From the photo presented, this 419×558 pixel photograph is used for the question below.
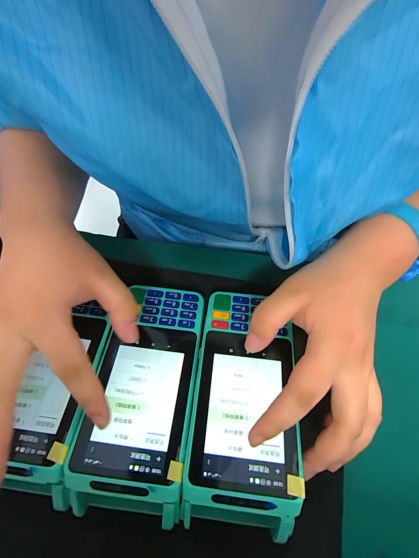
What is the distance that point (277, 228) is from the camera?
243mm

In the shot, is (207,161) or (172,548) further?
(172,548)

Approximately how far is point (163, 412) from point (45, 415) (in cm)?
8.0

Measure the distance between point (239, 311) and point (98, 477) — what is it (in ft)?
0.48

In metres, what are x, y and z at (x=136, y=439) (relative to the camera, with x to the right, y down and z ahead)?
(-0.048, 0.106, 0.177)

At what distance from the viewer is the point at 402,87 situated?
0.13 meters

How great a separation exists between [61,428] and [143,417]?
55 millimetres

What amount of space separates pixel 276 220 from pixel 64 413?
8.56 inches

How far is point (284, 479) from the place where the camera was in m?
0.16

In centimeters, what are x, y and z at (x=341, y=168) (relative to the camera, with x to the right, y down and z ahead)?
(7.9, -6.7, 16.2)

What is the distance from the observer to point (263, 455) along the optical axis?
6.80 inches

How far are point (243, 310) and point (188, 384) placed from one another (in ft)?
0.24

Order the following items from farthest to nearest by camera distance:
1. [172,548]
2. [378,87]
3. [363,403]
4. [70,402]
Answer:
[172,548]
[70,402]
[363,403]
[378,87]

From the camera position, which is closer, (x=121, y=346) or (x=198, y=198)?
(x=198, y=198)

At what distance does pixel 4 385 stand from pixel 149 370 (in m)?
0.09

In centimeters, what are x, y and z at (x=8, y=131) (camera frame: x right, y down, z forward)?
(-19.0, -14.0, 25.3)

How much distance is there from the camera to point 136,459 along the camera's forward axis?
17.1cm

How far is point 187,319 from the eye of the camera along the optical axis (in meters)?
0.22

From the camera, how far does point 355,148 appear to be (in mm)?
153

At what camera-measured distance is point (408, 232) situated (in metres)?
0.21

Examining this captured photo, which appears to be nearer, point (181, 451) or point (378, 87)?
point (378, 87)

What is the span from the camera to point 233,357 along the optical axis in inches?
8.14

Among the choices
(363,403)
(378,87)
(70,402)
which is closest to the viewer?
(378,87)
